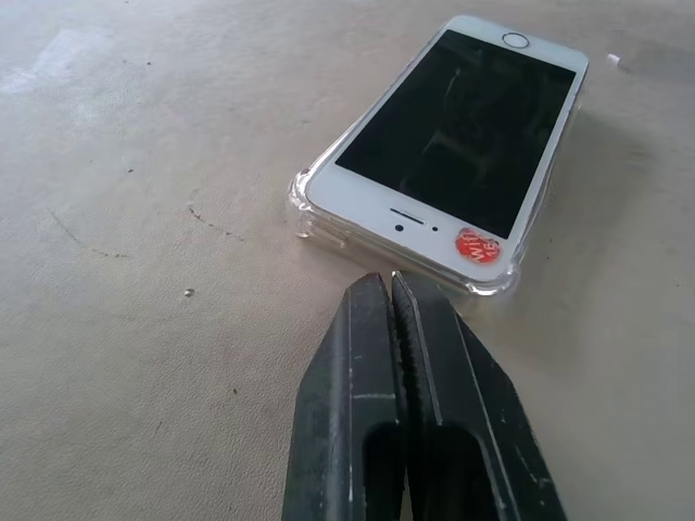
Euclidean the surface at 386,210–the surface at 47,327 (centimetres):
8
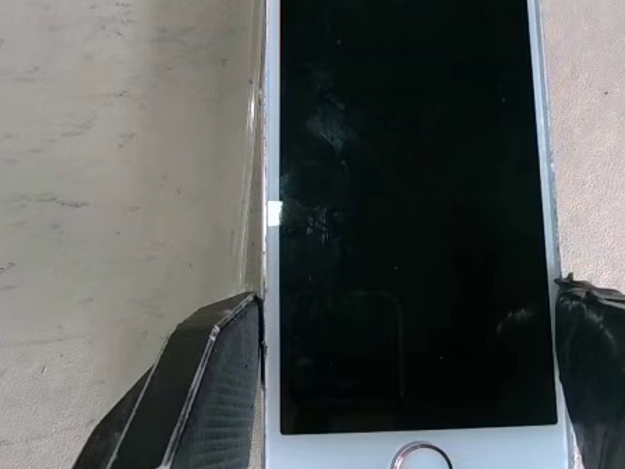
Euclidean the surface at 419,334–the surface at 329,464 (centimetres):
3
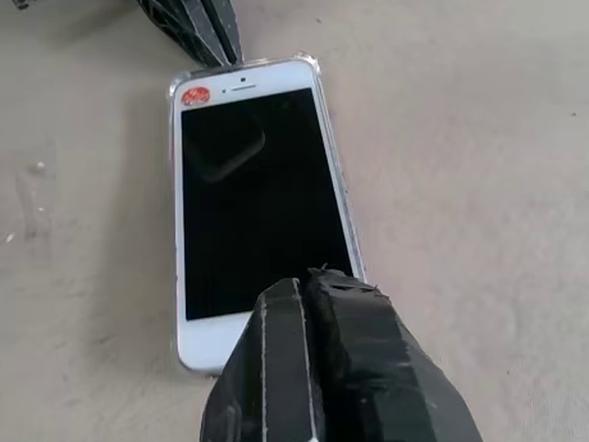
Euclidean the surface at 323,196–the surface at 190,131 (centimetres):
6
